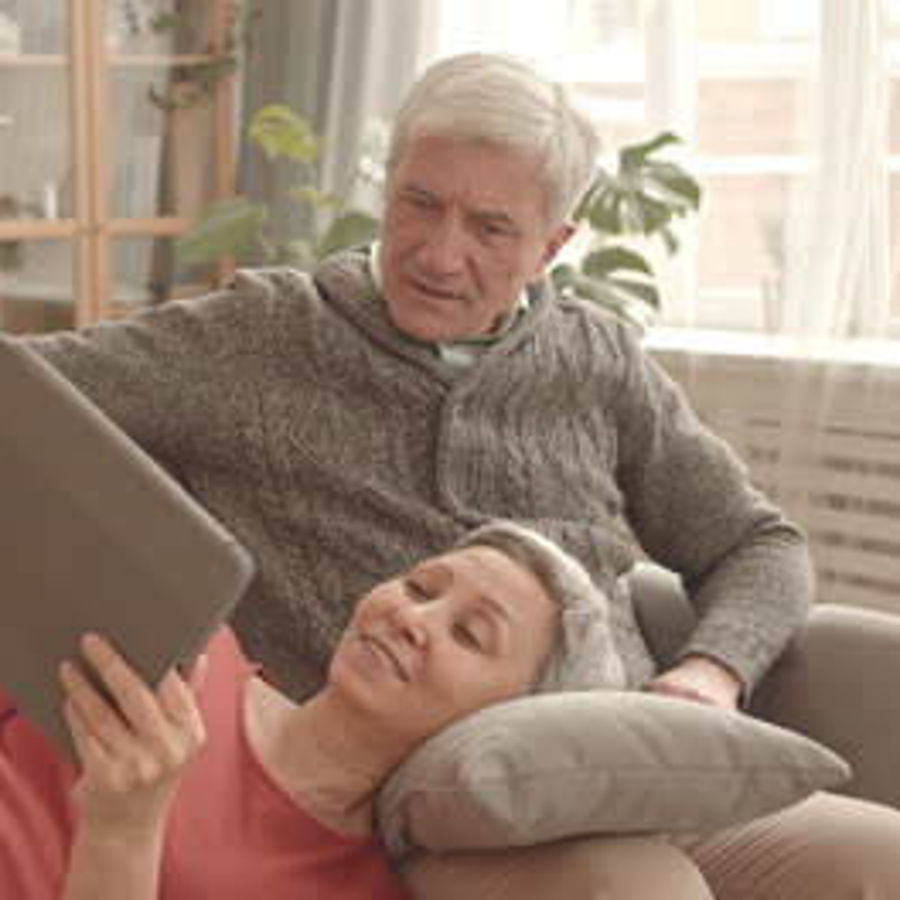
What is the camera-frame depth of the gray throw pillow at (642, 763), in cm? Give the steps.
Opposite edges: (377, 799), (848, 766)
True size across the line of sight ≈ 37.7 cm
Size in the image = √((848 − 377)² + (799 − 766)²) = 472 px
Focal length ≈ 1720 px
Depth = focal length × true size / size in the image = 1720 × 37.7 / 472 = 137.4 cm
